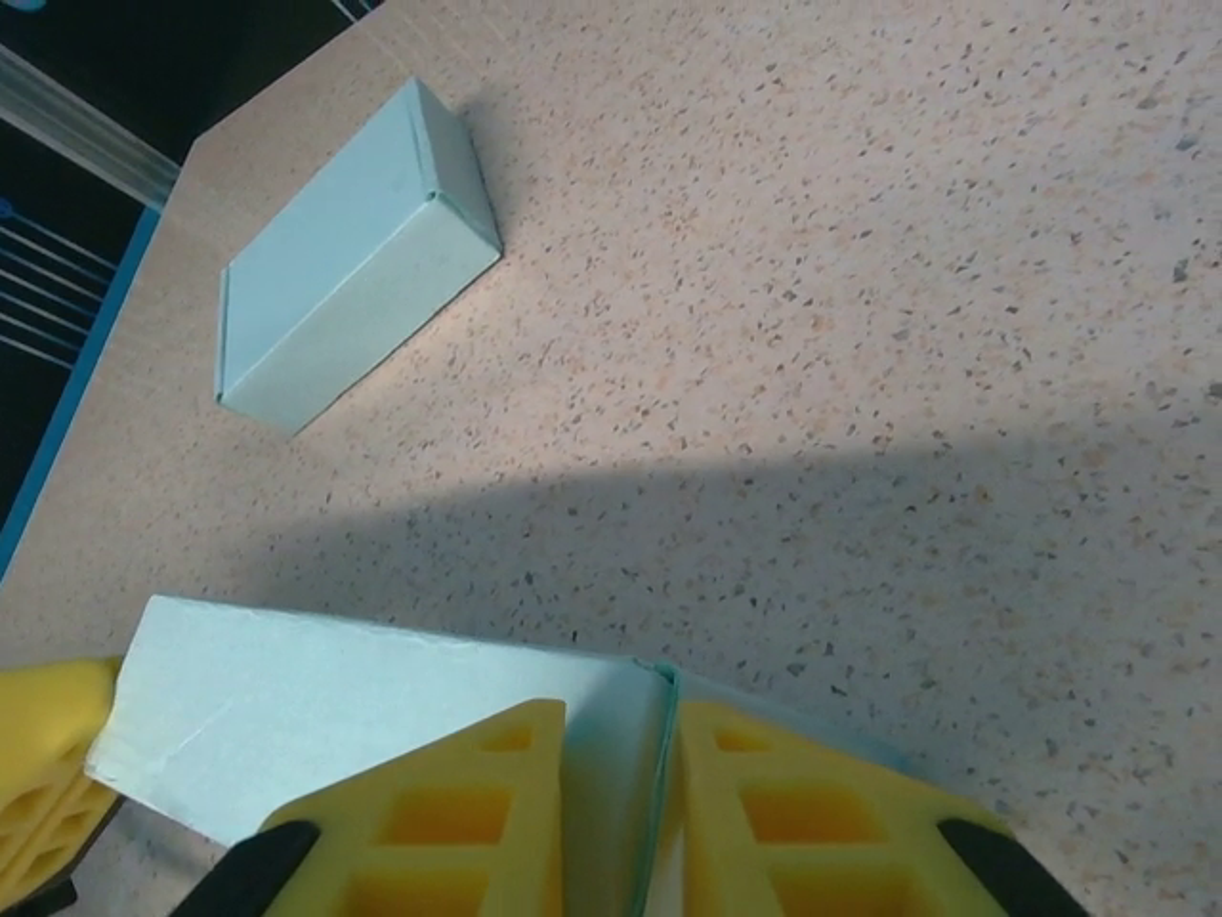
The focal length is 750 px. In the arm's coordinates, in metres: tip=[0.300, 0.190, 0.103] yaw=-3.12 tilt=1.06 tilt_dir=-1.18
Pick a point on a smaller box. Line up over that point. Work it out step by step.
Smaller box: pixel (388, 230)
Where the gripper would land: (624, 743)
Error right in the image: about -0.150 m
Error up in the image: about 0.221 m
Image right, in the arm's axes = (cos(yaw), sin(yaw)) = (cos(-3.12), sin(-3.12)) = (-1.000, -0.022)
Image up, in the arm's axes = (-sin(yaw), cos(yaw)) = (0.022, -1.000)
Move = error right * image right + error up * image up = -0.150 * (-1.000, -0.022) + 0.221 * (0.022, -1.000) = (0.155, -0.218) m
Goal = tip + move = (0.300, 0.190) + (0.155, -0.218) = (0.455, -0.028) m
Distance to move = sqrt(0.155^2 + (-0.218)^2) = 0.267 m
Lined up already (within 0.02 m)? 0.267 >= 0.02, so no
